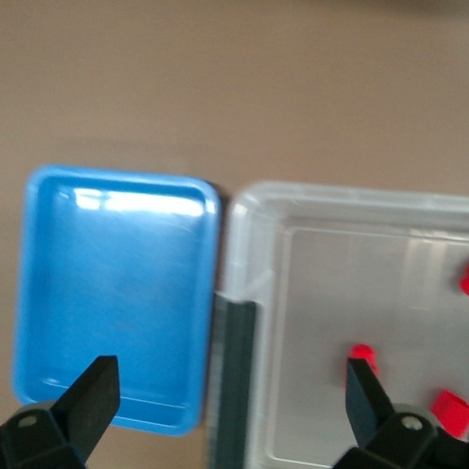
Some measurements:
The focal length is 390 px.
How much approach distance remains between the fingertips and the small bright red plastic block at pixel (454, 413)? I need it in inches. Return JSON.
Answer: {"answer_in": 10.6}
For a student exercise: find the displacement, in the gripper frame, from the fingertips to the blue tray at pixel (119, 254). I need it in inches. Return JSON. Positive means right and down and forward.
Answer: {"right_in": -6.9, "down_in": -0.1, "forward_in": 14.2}
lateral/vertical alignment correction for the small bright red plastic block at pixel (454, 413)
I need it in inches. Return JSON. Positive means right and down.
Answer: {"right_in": 9.5, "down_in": 6.7}
